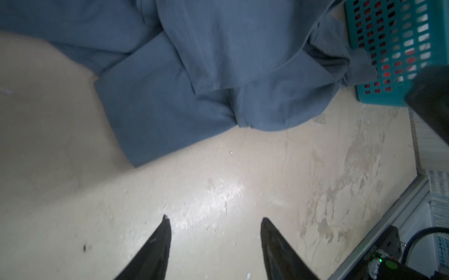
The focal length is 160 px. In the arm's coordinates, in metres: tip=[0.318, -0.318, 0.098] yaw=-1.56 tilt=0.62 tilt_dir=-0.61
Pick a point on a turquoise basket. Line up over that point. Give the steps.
Turquoise basket: at (400, 29)
Going straight down, the gripper lands at: (184, 187)
Offset right in the picture ≈ 0.279 m
Offset up in the picture ≈ 0.189 m
Picture right, in the arm's axes = (cos(yaw), sin(yaw)) = (cos(-1.56), sin(-1.56)) = (0.011, -1.000)
Picture up, in the arm's axes = (-sin(yaw), cos(yaw)) = (1.000, 0.011)
Move = offset right × picture right + offset up × picture up = 0.279 × (0.011, -1.000) + 0.189 × (1.000, 0.011) = (0.192, -0.277) m
Goal = tip + move = (0.318, -0.318) + (0.192, -0.277) = (0.510, -0.595) m
Length of the move = √(0.192² + (-0.277)²) = 0.337 m
Already lined up (within 0.02 m)? 0.337 ≥ 0.02, so no
